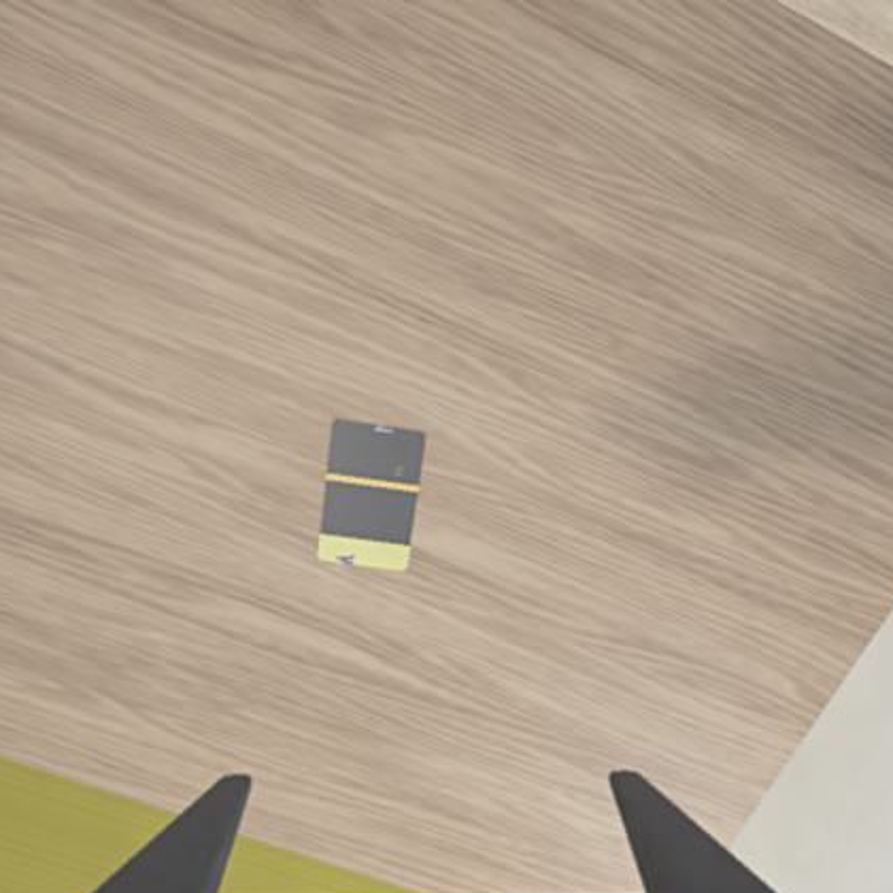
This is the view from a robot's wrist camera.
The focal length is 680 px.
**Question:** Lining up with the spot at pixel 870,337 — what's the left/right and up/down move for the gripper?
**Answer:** 9.7 inches to the right / 2.7 inches up

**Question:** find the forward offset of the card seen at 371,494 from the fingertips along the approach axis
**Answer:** 10.6 inches

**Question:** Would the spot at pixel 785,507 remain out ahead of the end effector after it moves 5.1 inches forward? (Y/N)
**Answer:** Y

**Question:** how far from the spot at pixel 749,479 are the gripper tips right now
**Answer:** 13.1 inches

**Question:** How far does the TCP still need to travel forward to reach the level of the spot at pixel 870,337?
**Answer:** 10.8 inches

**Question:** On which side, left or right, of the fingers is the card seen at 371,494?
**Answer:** left

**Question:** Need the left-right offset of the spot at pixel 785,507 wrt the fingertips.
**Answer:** 8.4 inches to the right

